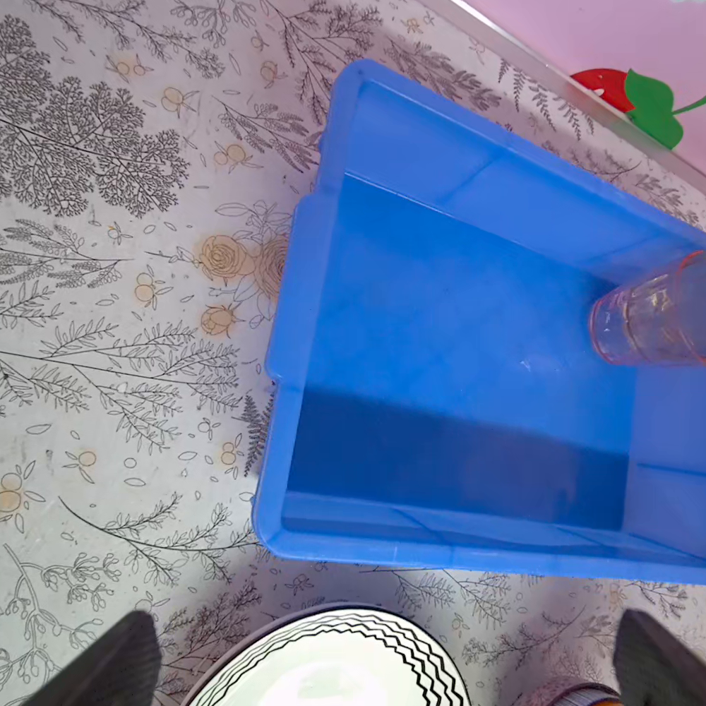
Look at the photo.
On which side of the gripper does the plate at (341, 690) appear in the picture, right or left? Answer: left
Does the distance from the fingertips to the blue bin at (463, 443), in a straight line, come to at most 14 cm? Write 1 for yes and 0 for no. Answer: 0
From the blue bin at (463, 443), is the plate at (341, 690) down or up in the frame? Answer: down
